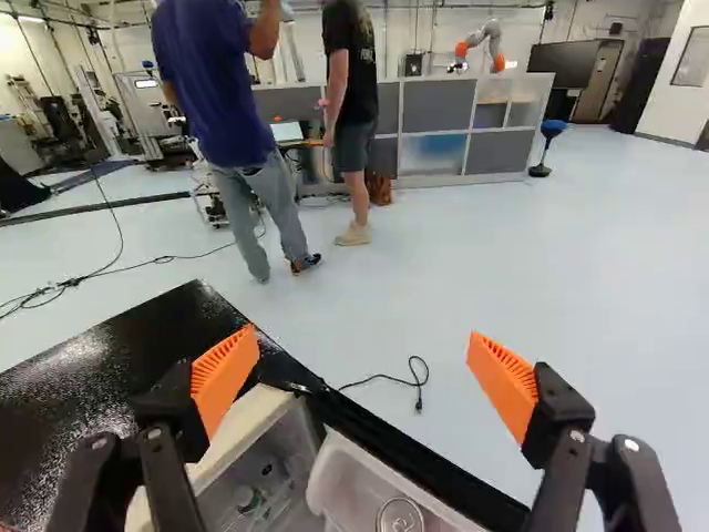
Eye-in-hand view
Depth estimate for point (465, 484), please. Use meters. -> 0.271 meters
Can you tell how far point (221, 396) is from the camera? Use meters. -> 0.134 meters
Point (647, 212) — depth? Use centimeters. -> 274.2 centimeters
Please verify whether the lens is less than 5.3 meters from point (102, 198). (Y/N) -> Y
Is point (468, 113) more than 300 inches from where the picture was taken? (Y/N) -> N
